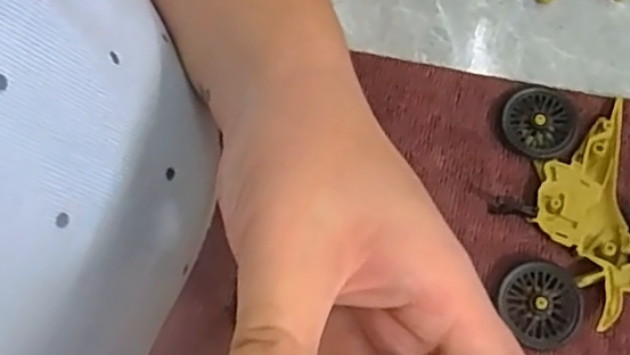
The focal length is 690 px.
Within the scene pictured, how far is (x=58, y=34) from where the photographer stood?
0.708ft

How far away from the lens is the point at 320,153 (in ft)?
0.607

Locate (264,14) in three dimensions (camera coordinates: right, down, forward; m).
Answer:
(-0.016, -0.055, 0.227)

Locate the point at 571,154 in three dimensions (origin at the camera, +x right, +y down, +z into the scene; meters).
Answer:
(0.124, -0.012, 0.331)

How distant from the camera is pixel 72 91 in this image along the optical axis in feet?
0.728

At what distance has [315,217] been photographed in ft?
0.587

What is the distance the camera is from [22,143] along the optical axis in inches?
8.35

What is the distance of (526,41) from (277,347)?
256mm

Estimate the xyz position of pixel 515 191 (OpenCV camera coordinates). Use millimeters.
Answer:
(98, 6, 337)

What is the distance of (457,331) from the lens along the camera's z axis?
0.176 m

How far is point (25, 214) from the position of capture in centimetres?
21.7

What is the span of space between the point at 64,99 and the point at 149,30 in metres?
0.054

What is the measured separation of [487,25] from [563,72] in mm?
47

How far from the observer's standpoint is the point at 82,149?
228mm

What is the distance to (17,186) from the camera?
0.700 feet
